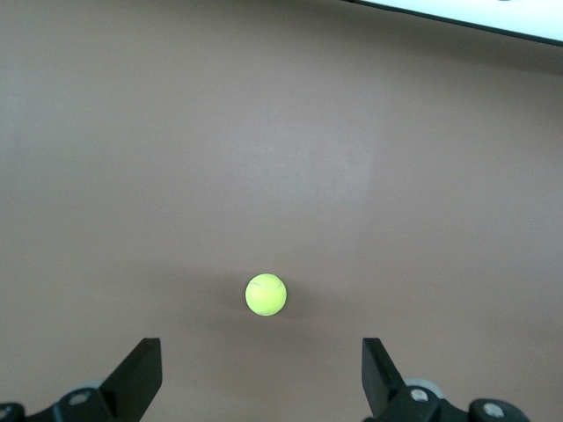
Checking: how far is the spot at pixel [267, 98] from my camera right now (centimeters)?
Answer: 55.3
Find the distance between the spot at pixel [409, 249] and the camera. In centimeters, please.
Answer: 57.0
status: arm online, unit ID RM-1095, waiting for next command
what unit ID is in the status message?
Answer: The unit ID is RM-1095.
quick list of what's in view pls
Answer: tennis ball, two black gripper fingers, plain surface, bright panel
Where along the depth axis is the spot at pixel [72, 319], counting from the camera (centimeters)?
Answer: 57.0
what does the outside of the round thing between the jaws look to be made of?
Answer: It looks like fuzzy felt.
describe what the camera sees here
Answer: A yellow-green tennis ball sits on a plain greyish-beige surface, with two black gripper fingers at the bottom and a bright panel in the top right corner.
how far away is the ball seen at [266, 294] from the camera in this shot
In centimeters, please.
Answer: 53.8
